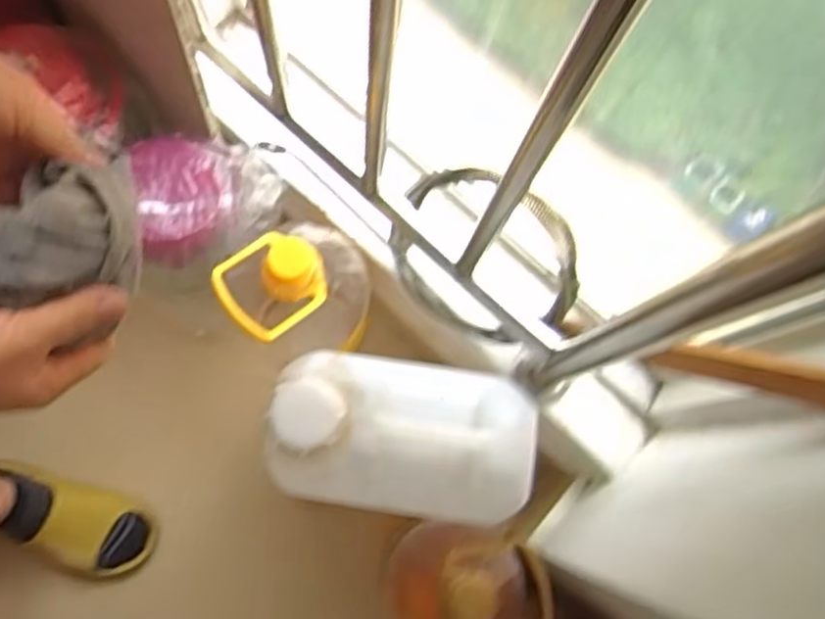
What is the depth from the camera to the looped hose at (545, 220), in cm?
76.4
